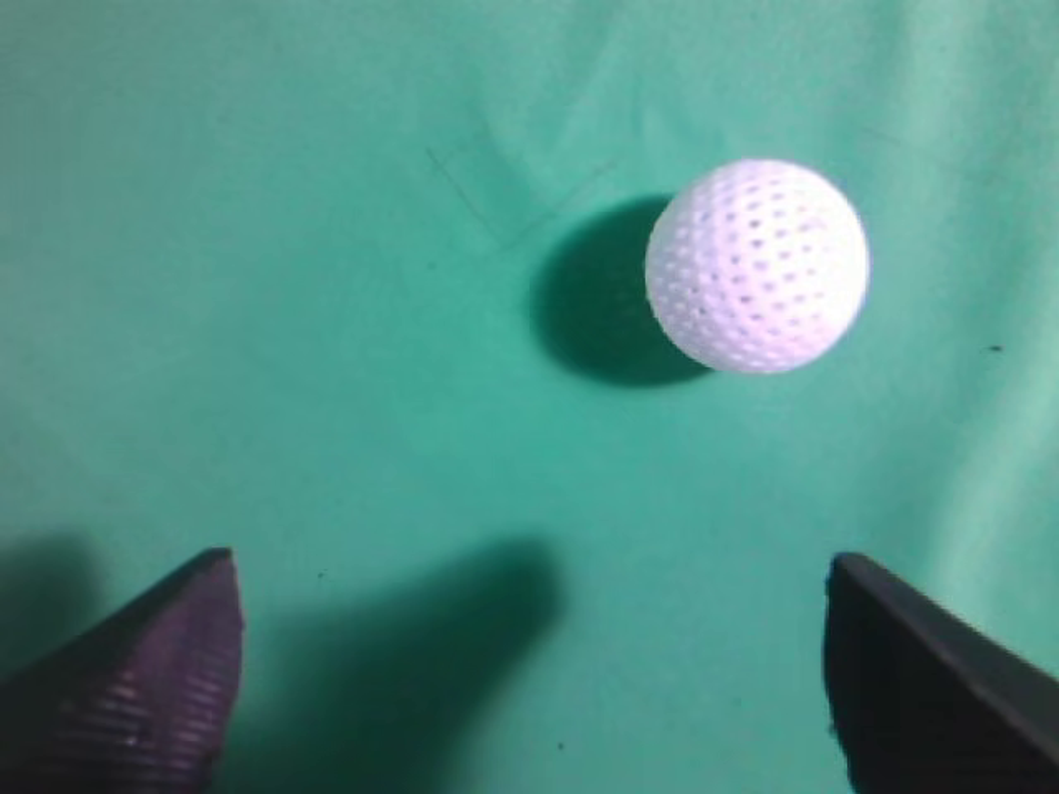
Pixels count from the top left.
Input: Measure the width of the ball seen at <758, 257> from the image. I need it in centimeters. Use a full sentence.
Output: The width across the ball seen at <758, 257> works out to 3.8 cm.
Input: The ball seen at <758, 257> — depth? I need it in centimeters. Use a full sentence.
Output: The distance between the lens and the ball seen at <758, 257> is 13.4 cm.
